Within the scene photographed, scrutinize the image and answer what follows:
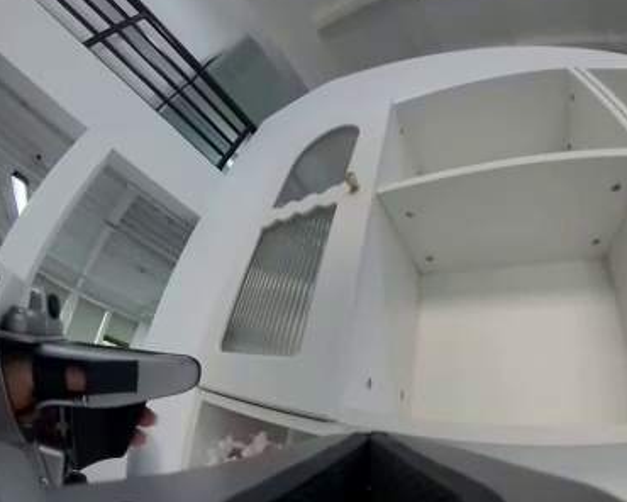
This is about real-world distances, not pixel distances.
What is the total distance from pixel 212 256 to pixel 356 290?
1183 mm

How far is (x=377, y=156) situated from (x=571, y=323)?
439 millimetres

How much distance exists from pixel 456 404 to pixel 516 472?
15.16 inches

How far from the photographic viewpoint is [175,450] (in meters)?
0.72

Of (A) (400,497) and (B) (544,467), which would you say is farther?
(B) (544,467)

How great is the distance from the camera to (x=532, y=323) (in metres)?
0.32

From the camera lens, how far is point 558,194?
0.26 metres

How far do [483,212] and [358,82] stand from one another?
177.3 centimetres

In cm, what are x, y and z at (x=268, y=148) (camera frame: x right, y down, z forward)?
(-32.9, -72.6, 184.2)

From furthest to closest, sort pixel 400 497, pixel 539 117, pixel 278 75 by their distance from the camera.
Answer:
pixel 278 75, pixel 539 117, pixel 400 497

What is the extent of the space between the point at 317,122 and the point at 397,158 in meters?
1.22

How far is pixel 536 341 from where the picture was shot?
30.0cm

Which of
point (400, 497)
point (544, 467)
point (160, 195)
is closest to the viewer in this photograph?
point (400, 497)

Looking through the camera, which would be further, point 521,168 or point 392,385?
point 392,385

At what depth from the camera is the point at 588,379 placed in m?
0.21

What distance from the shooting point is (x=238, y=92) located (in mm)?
3472

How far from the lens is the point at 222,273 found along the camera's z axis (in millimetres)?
1132

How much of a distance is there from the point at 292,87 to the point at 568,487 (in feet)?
13.10

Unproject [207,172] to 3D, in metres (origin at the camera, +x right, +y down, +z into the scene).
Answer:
(-0.840, -0.630, 2.043)

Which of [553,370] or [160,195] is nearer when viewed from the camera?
[553,370]

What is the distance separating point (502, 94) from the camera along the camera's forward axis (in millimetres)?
425

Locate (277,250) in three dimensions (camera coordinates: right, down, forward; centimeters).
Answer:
(-6.2, -0.2, 44.1)

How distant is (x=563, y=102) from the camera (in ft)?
1.20
